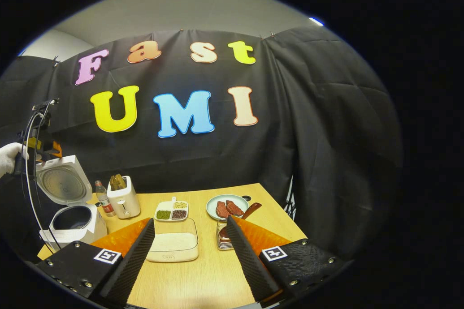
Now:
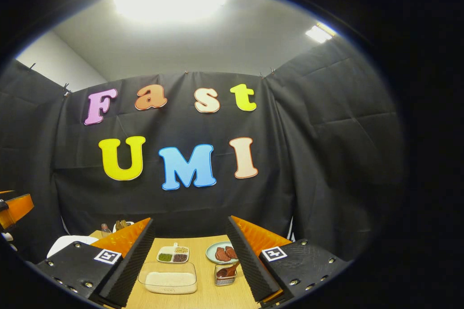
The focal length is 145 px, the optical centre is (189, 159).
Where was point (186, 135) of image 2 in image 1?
[182, 82]
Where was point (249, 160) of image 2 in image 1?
[248, 109]
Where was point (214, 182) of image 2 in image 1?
[212, 128]
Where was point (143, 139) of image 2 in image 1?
[136, 87]
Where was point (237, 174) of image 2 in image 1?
[236, 122]
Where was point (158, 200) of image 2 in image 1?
[154, 150]
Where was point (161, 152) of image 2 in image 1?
[155, 99]
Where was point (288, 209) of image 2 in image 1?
[289, 166]
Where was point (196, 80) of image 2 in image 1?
[192, 36]
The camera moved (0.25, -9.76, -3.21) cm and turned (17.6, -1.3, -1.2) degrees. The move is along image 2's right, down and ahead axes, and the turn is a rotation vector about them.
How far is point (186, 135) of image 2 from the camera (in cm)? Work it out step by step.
Same point in image 1: (182, 82)
Lens distortion: too large to triangulate
Depth by eye ~ 92.4 cm
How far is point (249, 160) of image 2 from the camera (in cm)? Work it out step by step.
Same point in image 1: (248, 109)
Lens distortion: too large to triangulate
Depth by eye ~ 92.8 cm
